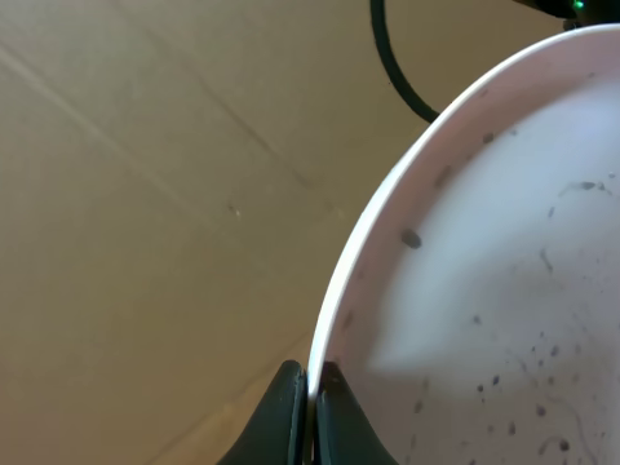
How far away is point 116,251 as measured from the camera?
60.5 centimetres

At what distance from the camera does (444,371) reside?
0.116 meters

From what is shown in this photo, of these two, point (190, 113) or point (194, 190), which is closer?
point (190, 113)

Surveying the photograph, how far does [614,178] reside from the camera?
13.5 cm

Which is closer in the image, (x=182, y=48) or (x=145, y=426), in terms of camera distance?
(x=182, y=48)

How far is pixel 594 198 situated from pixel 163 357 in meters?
0.695

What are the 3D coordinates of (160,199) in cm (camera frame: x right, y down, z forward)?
(-20.6, -4.5, 57.7)

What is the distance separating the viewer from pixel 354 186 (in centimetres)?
60.0

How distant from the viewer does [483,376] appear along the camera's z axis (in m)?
0.121

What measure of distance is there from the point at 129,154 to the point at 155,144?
3.7cm

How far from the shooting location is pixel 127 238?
1.960 ft

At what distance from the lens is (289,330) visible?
2.300 feet

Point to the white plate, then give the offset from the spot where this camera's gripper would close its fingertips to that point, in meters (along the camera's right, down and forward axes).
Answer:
[540,258], offset (0.071, -0.026, 0.031)

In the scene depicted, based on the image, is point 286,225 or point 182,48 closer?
point 182,48

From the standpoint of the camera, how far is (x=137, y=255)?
0.611 metres

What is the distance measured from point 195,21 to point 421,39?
275 mm

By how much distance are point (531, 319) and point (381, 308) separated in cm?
5.2

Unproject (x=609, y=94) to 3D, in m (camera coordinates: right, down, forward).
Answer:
(0.090, -0.042, 0.126)
